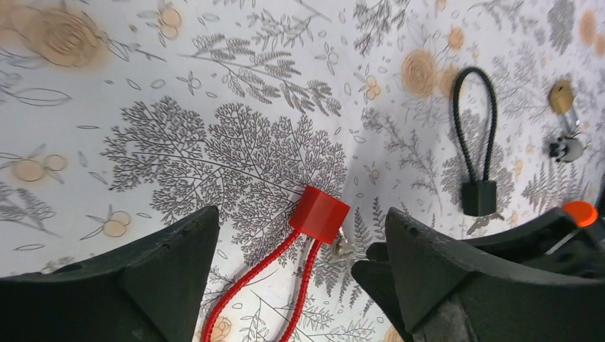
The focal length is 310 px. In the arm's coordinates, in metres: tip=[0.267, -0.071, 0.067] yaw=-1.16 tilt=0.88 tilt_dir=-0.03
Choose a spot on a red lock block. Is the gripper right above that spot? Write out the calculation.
Red lock block: pixel (318, 217)
Spot straight below the gripper: (258, 194)
Offset right in the picture: about 0.037 m
Offset up in the picture: about -0.016 m
Picture right, in the arm's axes = (cos(yaw), sin(yaw)) = (cos(-1.16), sin(-1.16)) = (0.399, -0.917)
Picture up, in the arm's axes = (-sin(yaw), cos(yaw)) = (0.917, 0.399)
Move = offset right * picture right + offset up * picture up = 0.037 * (0.399, -0.917) + (-0.016) * (0.917, 0.399) = (0.000, -0.040) m
Target = tip + move = (0.267, -0.071) + (0.000, -0.040) = (0.267, -0.111) m
Distance to move = sqrt(0.000^2 + (-0.040)^2) = 0.040 m
Lined up (within 0.02 m)? 0.040 >= 0.02, so no
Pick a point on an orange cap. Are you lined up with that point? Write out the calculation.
Orange cap: pixel (581, 209)
Spot straight below the gripper: (258, 194)
Offset right in the picture: about 0.408 m
Offset up in the picture: about -0.046 m
Picture right, in the arm's axes = (cos(yaw), sin(yaw)) = (cos(-1.16), sin(-1.16)) = (0.399, -0.917)
Picture up, in the arm's axes = (-sin(yaw), cos(yaw)) = (0.917, 0.399)
Move = offset right * picture right + offset up * picture up = 0.408 * (0.399, -0.917) + (-0.046) * (0.917, 0.399) = (0.121, -0.392) m
Target = tip + move = (0.267, -0.071) + (0.121, -0.392) = (0.388, -0.463) m
Distance to move = sqrt(0.121^2 + (-0.392)^2) = 0.410 m
Lined up (within 0.02 m)? 0.410 >= 0.02, so no
